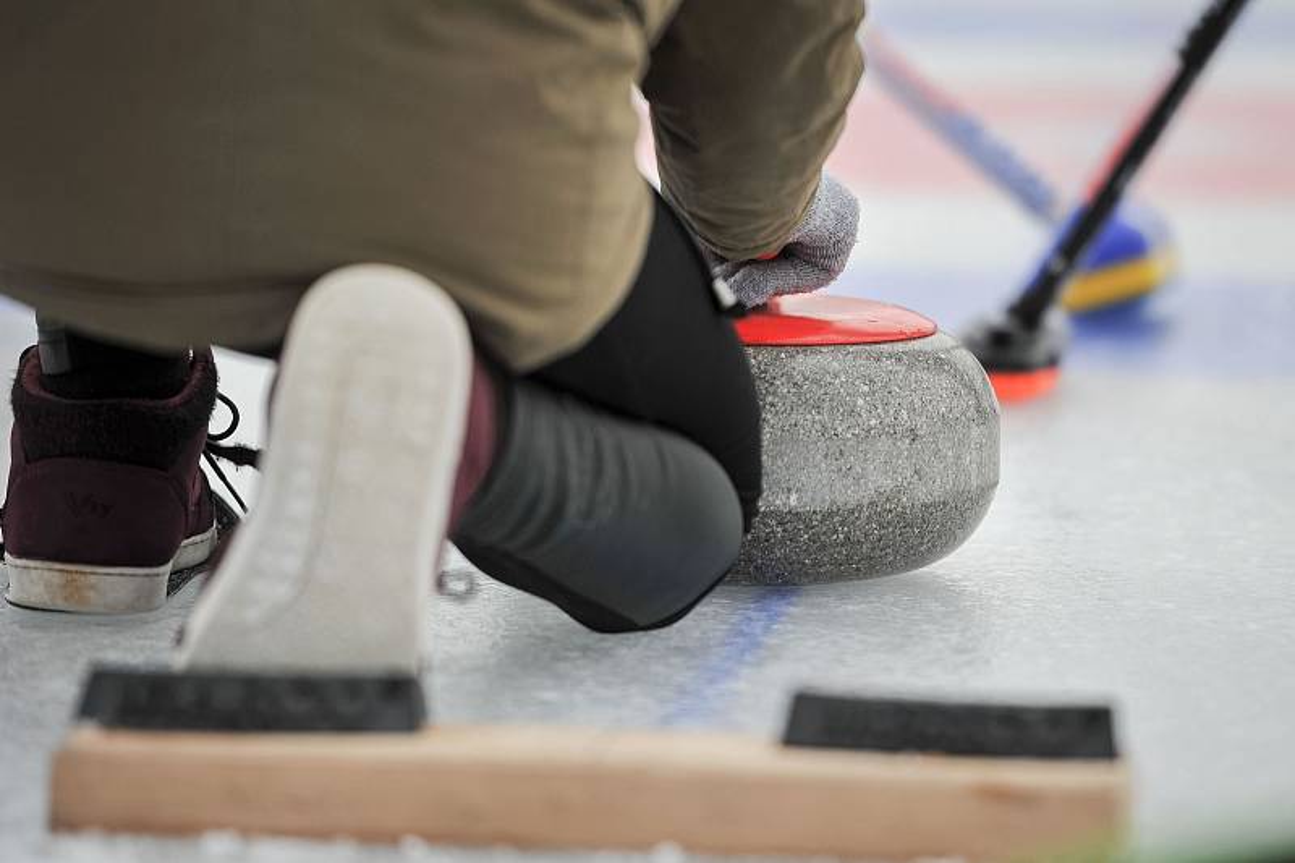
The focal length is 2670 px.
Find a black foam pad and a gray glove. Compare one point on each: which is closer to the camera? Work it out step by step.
Black foam pad: at (250, 700), depth ≈ 108.8 cm
Gray glove: at (800, 251), depth ≈ 150.2 cm
Compare the depths: 108.8 < 150.2
Closer: black foam pad
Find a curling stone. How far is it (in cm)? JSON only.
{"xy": [865, 442], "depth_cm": 145.0}
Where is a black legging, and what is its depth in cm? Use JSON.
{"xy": [628, 455], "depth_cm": 120.5}
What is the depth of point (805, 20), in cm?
127.2
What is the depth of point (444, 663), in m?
1.350
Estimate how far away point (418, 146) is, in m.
1.093
